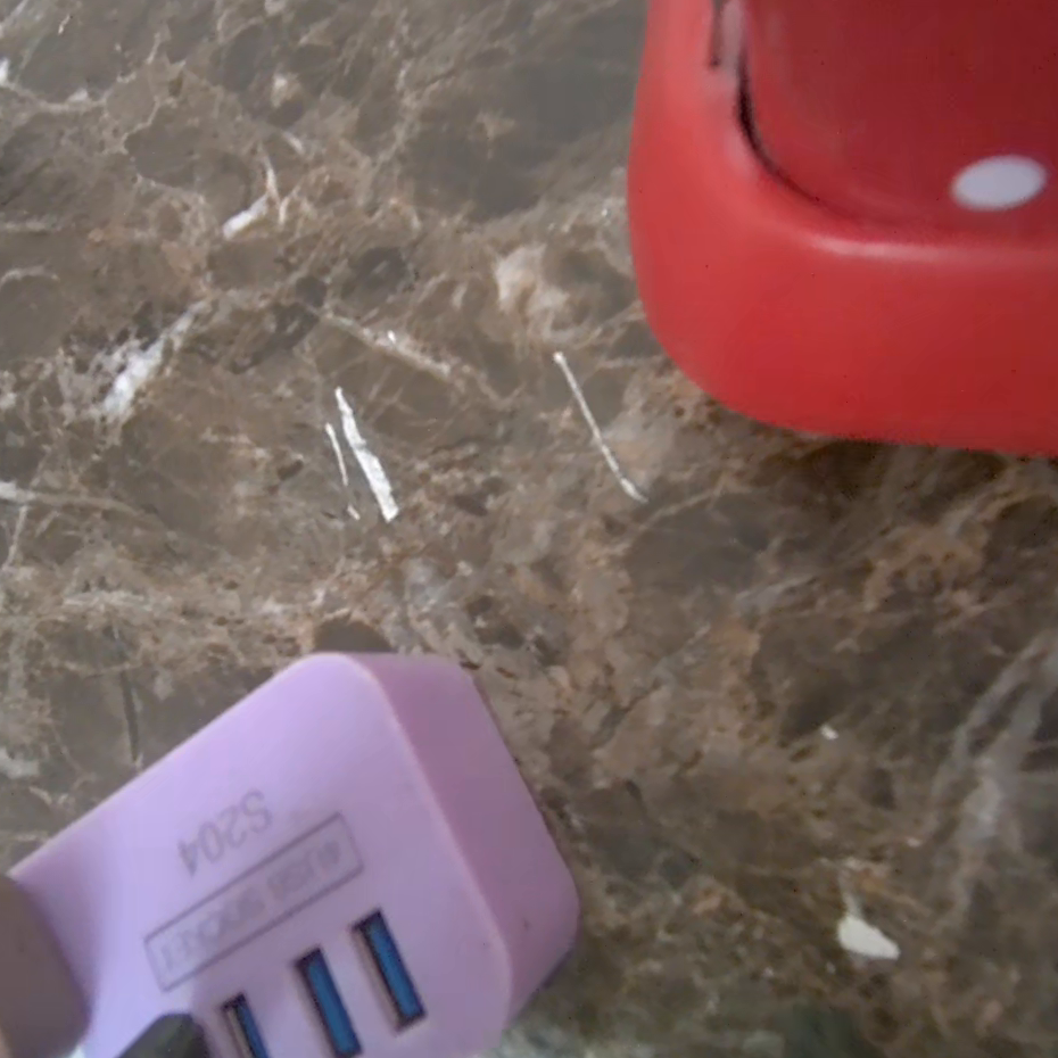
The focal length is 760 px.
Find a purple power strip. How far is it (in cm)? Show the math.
Location: (346, 807)
Endpoints: (89, 1024), (523, 783)
Apparent size = √((523 − 89)² + (1024 − 783)²) = 496 px
Real size ≈ 6.6 cm
Distance from the camera = focal length × real size ÷ apparent size = 760 × 6.6 ÷ 496 = 10.1 cm
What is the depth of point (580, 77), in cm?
12.9
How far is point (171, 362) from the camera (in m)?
0.155
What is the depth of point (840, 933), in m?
0.101
